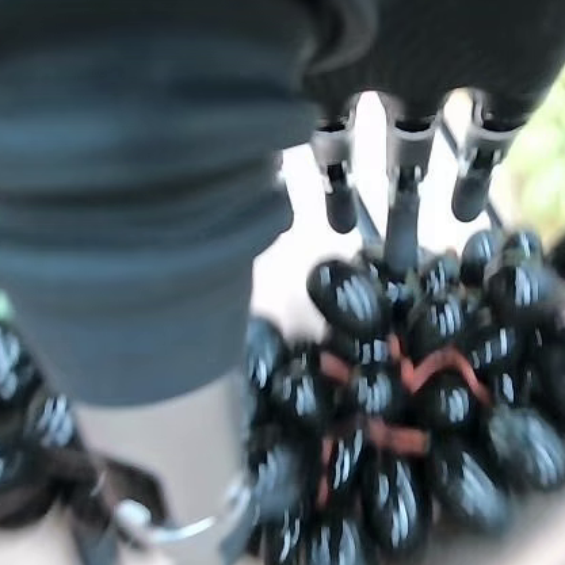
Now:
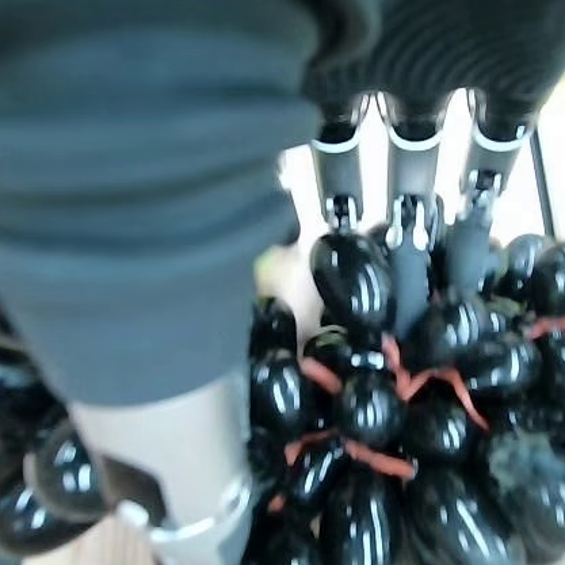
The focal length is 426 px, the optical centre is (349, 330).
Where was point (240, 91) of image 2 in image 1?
on the gripper
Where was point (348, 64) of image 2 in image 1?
on the gripper
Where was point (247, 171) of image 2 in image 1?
on the gripper
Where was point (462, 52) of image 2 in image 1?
on the gripper
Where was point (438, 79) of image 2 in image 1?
on the gripper
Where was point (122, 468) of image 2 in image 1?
on the gripper
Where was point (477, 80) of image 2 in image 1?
on the gripper
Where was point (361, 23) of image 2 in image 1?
on the gripper
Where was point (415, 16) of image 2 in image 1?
on the gripper
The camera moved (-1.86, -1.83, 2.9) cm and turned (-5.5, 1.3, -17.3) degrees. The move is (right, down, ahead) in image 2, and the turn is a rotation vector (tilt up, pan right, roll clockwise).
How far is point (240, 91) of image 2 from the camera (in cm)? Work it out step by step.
Match in image 1: it moves with the camera, so can't triangulate
Depth by eye ≈ 5.2 cm
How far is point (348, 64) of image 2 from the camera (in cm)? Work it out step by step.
Match in image 1: it moves with the camera, so can't triangulate
Depth by eye ≈ 7.2 cm
